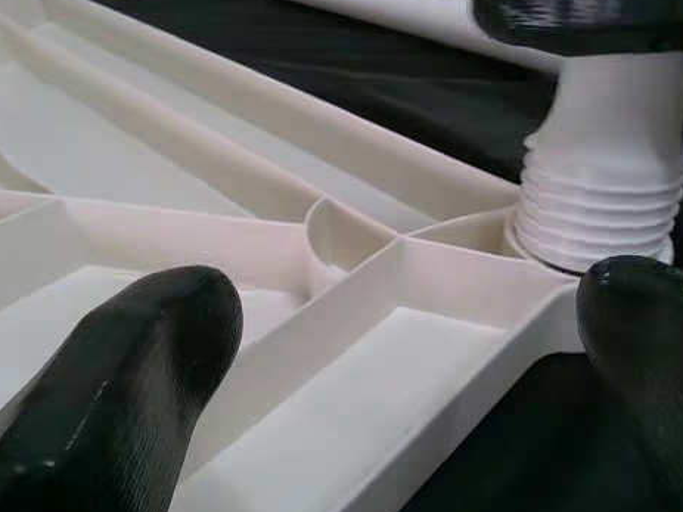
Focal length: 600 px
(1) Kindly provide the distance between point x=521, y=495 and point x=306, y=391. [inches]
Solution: 2.7
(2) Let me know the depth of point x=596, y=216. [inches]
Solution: 7.5
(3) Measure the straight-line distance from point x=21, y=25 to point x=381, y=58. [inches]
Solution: 10.5
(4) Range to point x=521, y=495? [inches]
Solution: 6.4
